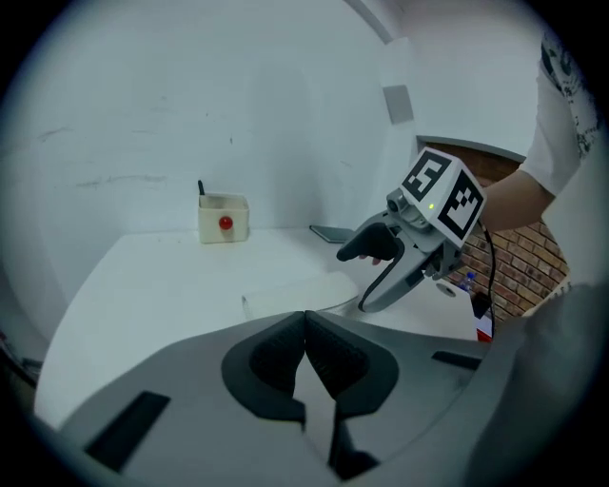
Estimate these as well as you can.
Prompt: Please tell me the depth of pixel (210, 276) as seen from the camera. [cm]
Response: 21.3

Prompt: Does the gap between the lens and pixel (226, 294) exceed 8 cm? True or false?
Response: True.

Prompt: Can you tell how far pixel (197, 139) is from the camera (cm)?
Response: 26.8

Prompt: Tell me the distance from the camera to pixel (256, 123). [cm]
Response: 33.4

Prompt: In this picture, how far from the camera is pixel (384, 323) (cm)?
Response: 19.9

Prompt: Can you tell how far pixel (331, 243) is from the camera (cm)?
Response: 49.3

Prompt: Distance from pixel (210, 276) to pixel (226, 294) (cm)?
Response: 5.3

